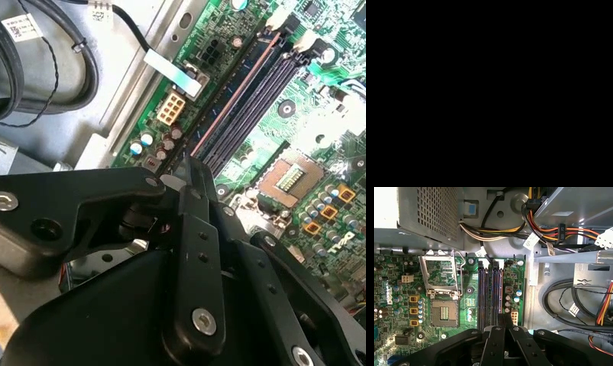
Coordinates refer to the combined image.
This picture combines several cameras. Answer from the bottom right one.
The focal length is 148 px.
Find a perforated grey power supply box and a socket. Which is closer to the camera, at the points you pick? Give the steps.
Perforated grey power supply box: pixel (430, 213), depth ~ 10.7 cm
Socket: pixel (442, 312), depth ~ 22.4 cm
Compare the depths: 10.7 < 22.4
Answer: perforated grey power supply box
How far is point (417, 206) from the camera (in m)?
0.089
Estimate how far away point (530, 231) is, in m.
0.217
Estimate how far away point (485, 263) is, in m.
0.200
